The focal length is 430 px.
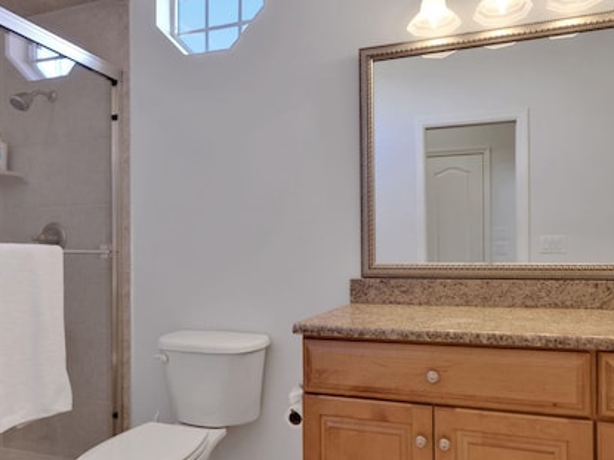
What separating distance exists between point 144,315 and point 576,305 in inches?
72.0

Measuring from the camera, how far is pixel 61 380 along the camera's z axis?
1.70 meters

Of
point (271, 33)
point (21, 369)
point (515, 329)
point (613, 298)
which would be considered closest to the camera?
point (515, 329)

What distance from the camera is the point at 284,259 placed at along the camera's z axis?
1821 millimetres

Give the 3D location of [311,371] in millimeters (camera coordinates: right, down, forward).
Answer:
(16, 394, 1165)

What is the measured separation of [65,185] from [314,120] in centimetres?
117

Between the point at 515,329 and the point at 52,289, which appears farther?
the point at 52,289

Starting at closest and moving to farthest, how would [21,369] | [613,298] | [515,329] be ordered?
1. [515,329]
2. [613,298]
3. [21,369]

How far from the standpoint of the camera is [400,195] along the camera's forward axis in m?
1.63

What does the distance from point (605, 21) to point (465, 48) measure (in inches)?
17.9

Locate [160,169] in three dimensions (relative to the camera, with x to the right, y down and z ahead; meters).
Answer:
(-0.66, -0.27, 2.07)

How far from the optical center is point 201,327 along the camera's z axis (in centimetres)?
196

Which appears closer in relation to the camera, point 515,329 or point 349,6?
point 515,329

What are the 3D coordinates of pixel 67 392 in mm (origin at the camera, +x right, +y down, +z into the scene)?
(-903, 627, 1718)

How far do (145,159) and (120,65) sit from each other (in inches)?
18.3

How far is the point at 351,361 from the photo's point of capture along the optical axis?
1114 millimetres

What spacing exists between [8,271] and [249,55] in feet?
4.03

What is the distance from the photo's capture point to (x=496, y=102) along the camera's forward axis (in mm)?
1499

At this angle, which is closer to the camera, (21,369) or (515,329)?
(515,329)

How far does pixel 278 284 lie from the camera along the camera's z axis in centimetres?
183

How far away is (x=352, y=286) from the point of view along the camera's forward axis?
1665 millimetres

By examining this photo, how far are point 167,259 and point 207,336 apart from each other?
444 millimetres

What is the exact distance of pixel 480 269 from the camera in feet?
4.85
